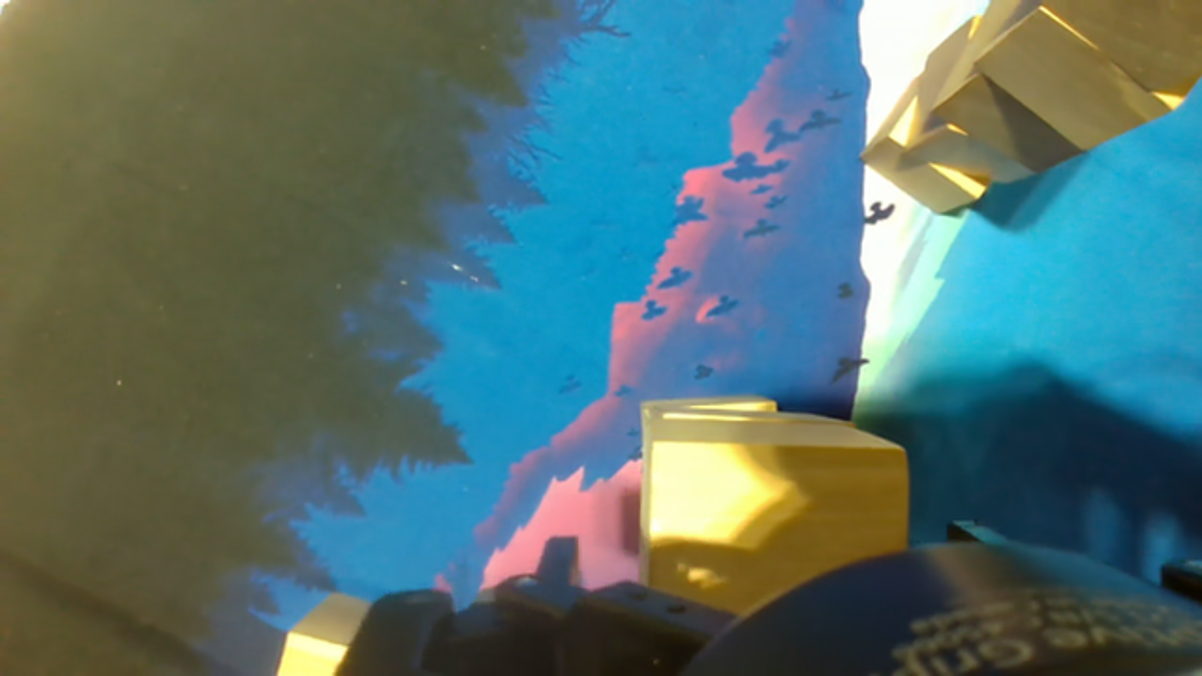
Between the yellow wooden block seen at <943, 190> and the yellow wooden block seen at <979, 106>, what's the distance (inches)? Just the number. 3.8
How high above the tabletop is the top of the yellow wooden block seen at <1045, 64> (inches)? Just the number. 7.3
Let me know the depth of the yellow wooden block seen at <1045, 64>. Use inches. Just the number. 10.3
